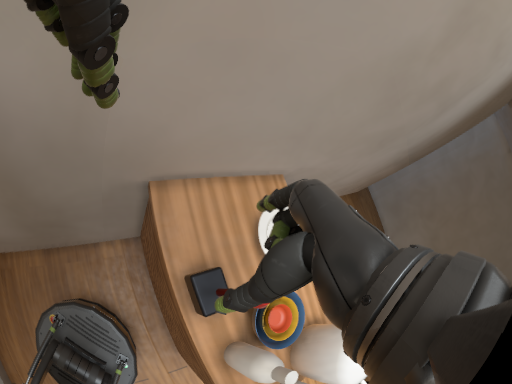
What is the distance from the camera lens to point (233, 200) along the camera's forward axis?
589 mm

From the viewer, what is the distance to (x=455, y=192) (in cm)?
207.5

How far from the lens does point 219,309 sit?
141 millimetres

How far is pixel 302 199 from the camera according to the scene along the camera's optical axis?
0.120 m

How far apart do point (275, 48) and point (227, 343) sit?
24.20 inches

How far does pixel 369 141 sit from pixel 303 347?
2.638 feet

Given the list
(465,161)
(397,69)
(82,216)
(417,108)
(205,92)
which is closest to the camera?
(205,92)

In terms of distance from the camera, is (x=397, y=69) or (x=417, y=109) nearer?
(x=397, y=69)

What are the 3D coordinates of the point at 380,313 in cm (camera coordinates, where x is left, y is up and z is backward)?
(-4.0, -3.9, -4.5)

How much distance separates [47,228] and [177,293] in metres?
0.612

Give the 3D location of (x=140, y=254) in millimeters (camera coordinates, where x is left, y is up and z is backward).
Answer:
(668, -362, -959)

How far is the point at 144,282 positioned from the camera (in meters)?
0.905

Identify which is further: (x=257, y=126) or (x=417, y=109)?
(x=417, y=109)

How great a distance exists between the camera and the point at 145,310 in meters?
0.835

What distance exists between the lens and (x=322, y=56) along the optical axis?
24.8cm

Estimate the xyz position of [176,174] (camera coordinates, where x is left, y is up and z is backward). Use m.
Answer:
(0.206, 0.045, -0.479)

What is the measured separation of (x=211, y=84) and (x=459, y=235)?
13.372 ft

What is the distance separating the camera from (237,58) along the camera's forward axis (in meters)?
0.220

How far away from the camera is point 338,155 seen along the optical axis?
771 millimetres

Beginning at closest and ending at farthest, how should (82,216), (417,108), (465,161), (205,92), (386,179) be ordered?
(205,92)
(82,216)
(417,108)
(465,161)
(386,179)

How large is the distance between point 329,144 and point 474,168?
3533 mm

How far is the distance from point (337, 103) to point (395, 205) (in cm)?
359.2

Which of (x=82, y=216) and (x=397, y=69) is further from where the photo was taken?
(x=82, y=216)
